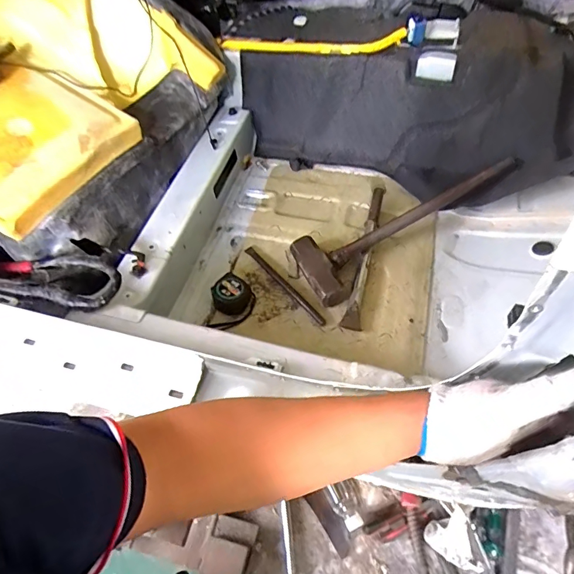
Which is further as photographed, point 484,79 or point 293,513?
point 293,513

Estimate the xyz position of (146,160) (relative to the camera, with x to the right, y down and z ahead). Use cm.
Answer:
(-25.7, -23.0, 78.2)

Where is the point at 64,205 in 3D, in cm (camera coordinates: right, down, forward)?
(-34.5, -12.6, 66.5)

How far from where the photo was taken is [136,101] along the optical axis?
0.81 metres

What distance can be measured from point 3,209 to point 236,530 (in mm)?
684

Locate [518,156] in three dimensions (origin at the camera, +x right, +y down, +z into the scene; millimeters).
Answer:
(418, -237, 776)

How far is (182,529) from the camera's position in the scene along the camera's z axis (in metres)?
0.65

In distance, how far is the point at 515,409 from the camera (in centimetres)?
34.5

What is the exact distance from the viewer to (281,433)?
1.191 feet

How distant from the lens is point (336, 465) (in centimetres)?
37.0

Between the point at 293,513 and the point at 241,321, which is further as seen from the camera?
the point at 293,513

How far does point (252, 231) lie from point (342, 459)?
1.838 ft

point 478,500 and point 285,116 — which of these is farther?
point 285,116

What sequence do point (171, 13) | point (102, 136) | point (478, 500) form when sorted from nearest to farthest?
point (478, 500) < point (102, 136) < point (171, 13)

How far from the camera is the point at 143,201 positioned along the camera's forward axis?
0.81 m

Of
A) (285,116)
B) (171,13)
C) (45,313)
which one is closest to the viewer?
(45,313)

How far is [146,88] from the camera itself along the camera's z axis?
0.83 m

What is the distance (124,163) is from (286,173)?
350mm

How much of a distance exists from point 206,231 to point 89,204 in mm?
213

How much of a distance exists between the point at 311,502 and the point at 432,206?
0.62 metres

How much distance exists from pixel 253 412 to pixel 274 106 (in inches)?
29.88

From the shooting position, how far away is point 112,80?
2.536 ft

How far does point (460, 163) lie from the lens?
812 millimetres
